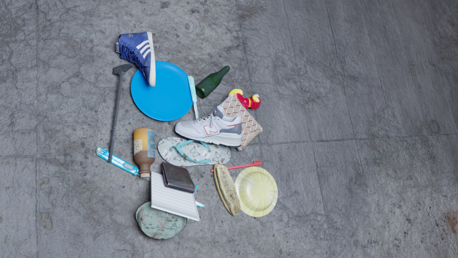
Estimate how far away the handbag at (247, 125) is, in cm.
121.4
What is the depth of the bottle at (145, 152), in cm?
106.0
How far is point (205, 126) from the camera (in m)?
1.087
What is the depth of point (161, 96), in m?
1.151
